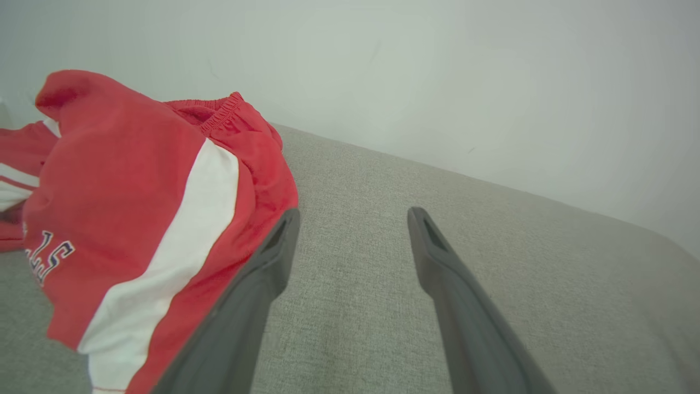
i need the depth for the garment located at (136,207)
about 16.7 centimeters
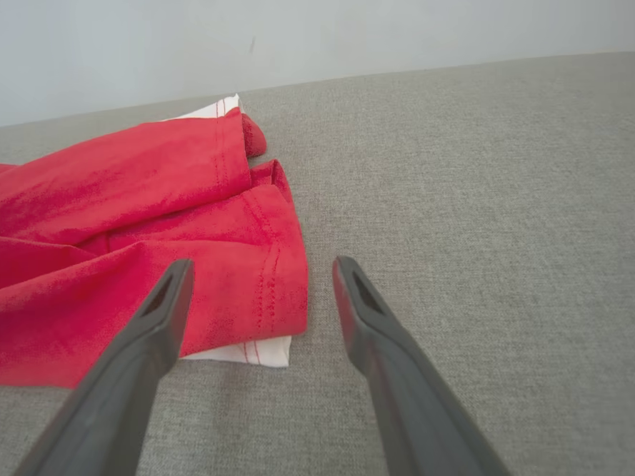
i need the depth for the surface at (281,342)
about 15.4 centimeters
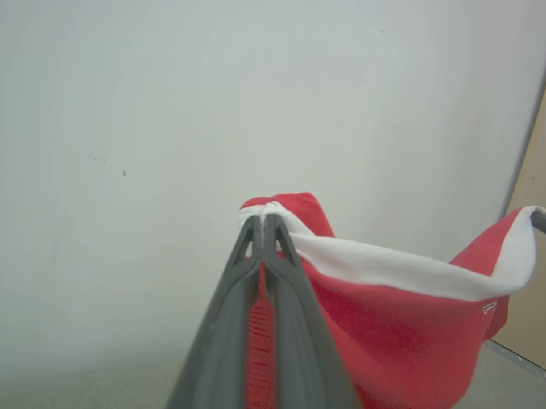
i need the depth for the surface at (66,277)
about 41.2 centimeters
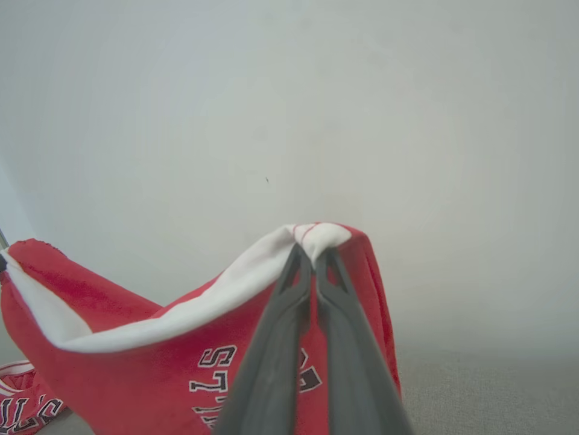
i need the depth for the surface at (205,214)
about 69.9 centimeters
